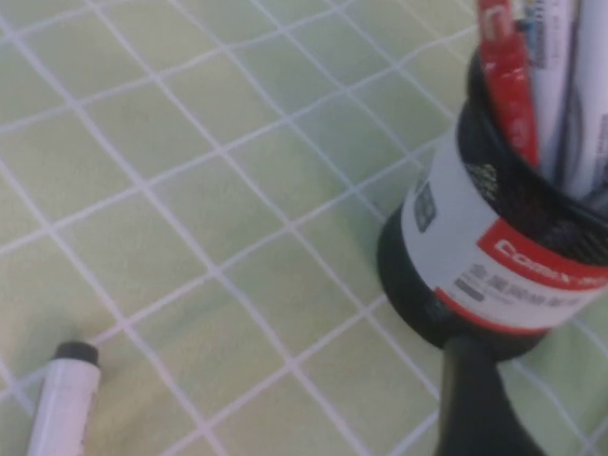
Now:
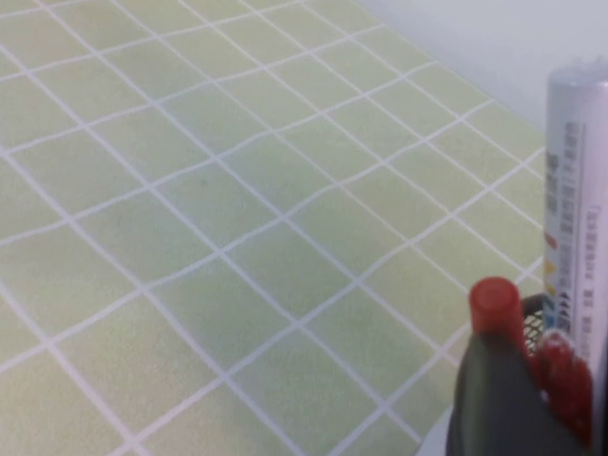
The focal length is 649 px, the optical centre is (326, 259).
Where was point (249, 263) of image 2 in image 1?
[311, 40]
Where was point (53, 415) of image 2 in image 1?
[163, 123]
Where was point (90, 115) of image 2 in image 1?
out of view
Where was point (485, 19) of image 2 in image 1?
out of view
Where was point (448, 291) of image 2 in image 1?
hidden
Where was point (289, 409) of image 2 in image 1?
[337, 147]
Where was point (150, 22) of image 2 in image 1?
out of view
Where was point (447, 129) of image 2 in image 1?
out of view
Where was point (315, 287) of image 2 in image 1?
[364, 65]
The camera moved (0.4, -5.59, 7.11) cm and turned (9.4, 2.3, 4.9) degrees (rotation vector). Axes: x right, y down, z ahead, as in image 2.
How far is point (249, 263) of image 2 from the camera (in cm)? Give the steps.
In image 1: (311, 40)
Lens distortion: small
Without the rotation = (311, 40) rotated by (-9.4, -2.3, -4.9) degrees = (272, 156)
Disparity in y = 156 - 263 = -107 px
Pixels from centre = 156 - 259 = -103 px
Depth = (focal length × move down - pixels from centre × move ahead) / disparity = (649 × (-5.59) - (-103) × 7.11) / (-107) = (-3627.91 - (-732.33)) / (-107) = -2895.58 / (-107) = 27.1 cm
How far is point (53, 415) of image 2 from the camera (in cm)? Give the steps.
In image 1: (163, 123)
Lens distortion: small
Without the rotation = (163, 123) rotated by (-9.4, -2.3, -4.9) degrees = (132, 246)
Disparity in y = 246 - 415 = -169 px
Pixels from centre = 246 - 259 = -13 px
Depth = (focal length × move down - pixels from centre × move ahead) / disparity = (649 × (-5.59) - (-13) × 7.11) / (-169) = (-3627.91 - (-92.43)) / (-169) = -3535.48 / (-169) = 20.9 cm
